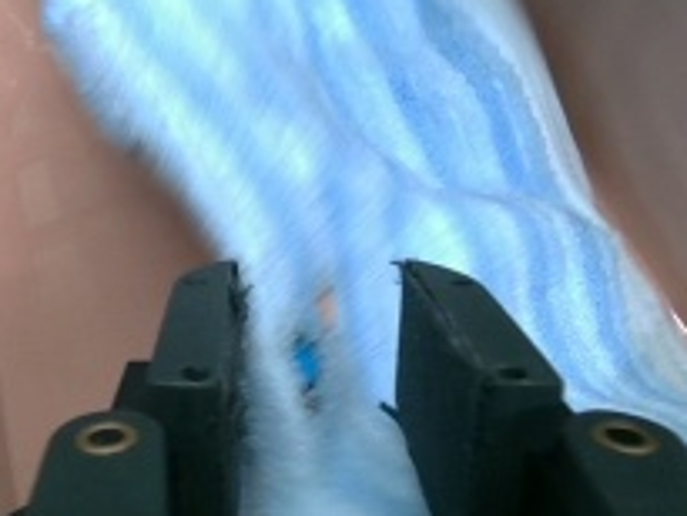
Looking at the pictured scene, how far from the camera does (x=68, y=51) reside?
189 millimetres

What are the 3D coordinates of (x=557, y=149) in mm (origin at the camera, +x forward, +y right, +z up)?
(200, 55, 28)

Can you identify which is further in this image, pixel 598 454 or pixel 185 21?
pixel 185 21

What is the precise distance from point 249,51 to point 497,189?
0.073 metres

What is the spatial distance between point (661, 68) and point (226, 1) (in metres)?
0.115

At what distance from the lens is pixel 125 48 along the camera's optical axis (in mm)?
184

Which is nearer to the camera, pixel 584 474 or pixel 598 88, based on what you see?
pixel 584 474

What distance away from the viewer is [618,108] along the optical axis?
0.214 metres

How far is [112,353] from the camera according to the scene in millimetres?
177

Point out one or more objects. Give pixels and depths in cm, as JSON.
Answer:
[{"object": "blurred towel", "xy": [340, 98], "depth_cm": 19.6}]

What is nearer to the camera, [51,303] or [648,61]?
[51,303]

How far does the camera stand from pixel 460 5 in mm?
216

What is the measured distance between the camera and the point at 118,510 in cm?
5.8

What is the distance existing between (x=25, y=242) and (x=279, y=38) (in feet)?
0.290

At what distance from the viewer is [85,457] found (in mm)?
65

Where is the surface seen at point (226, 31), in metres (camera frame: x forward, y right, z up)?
(0.194, -0.032, 0.060)

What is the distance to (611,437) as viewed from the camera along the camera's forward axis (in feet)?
0.245

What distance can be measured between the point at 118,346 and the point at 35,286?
0.028 m
